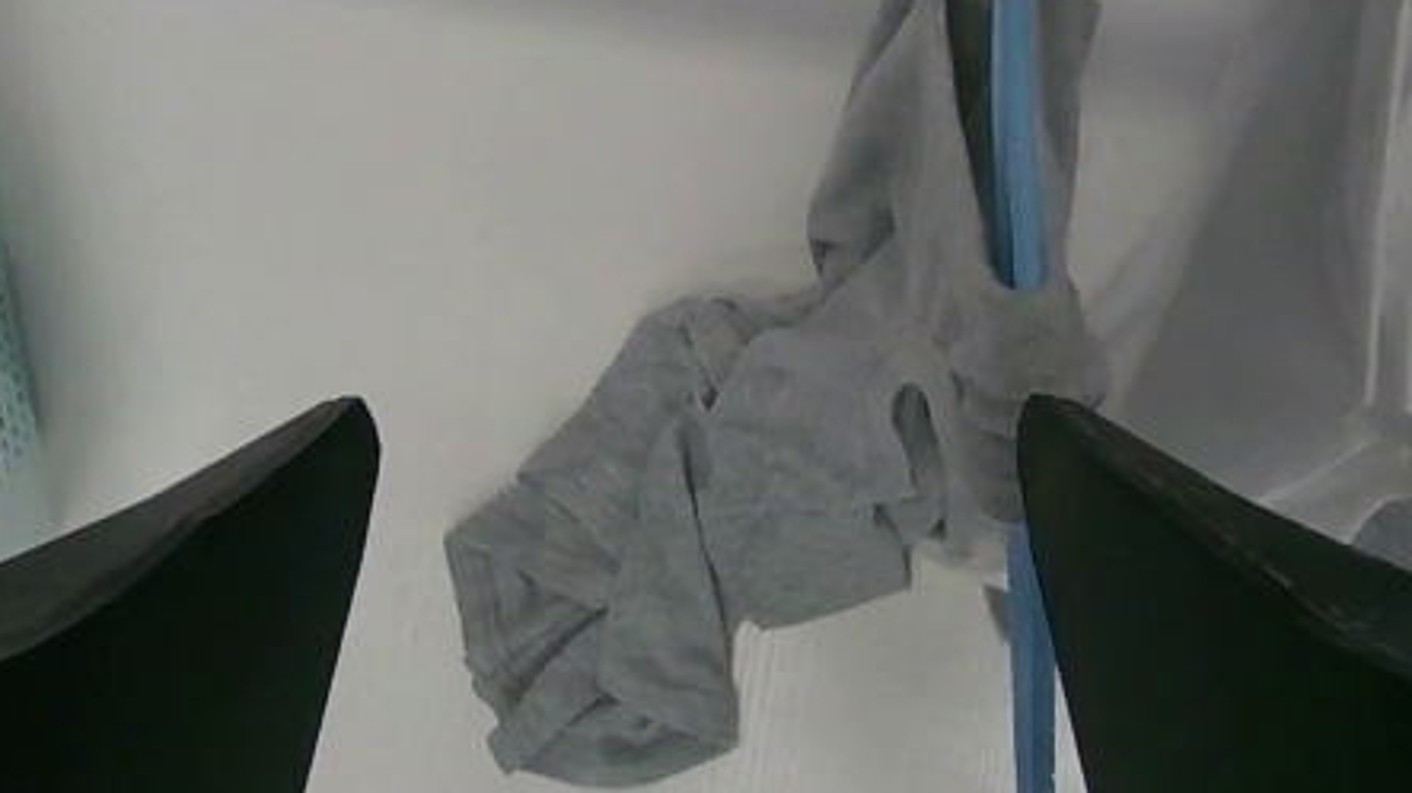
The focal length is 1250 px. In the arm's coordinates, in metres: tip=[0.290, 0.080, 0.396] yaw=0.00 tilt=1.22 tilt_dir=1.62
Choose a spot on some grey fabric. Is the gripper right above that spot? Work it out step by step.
Grey fabric: at (756, 469)
Where the gripper would land: (830, 624)
Offset right in the picture ≈ -0.022 m
Offset up in the picture ≈ 0.052 m
Picture right, in the arm's axes = (cos(yaw), sin(yaw)) = (cos(0.00), sin(0.00)) = (1.000, 0.000)
Picture up, in the arm's axes = (-sin(yaw), cos(yaw)) = (0.000, 1.000)
Move = offset right × picture right + offset up × picture up = -0.022 × (1.000, 0.000) + 0.052 × (0.000, 1.000) = (-0.022, 0.052) m
New position = tip + move = (0.290, 0.080) + (-0.022, 0.052) = (0.268, 0.132) m
Distance to move = √((-0.022)² + 0.052²) = 0.056 m
Lined up (within 0.02 m)? 0.056 ≥ 0.02, so no
